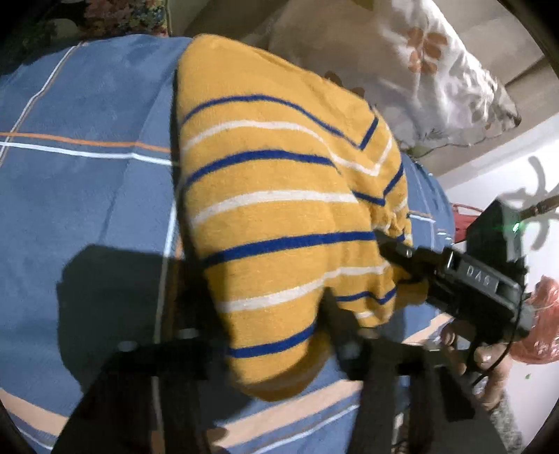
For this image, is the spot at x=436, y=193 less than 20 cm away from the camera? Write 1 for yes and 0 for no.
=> 0
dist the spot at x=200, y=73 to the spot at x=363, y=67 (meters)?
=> 0.215
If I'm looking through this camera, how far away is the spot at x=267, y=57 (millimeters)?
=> 146
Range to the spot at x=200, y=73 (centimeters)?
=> 10.7
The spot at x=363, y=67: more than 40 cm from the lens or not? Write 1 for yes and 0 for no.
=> 0
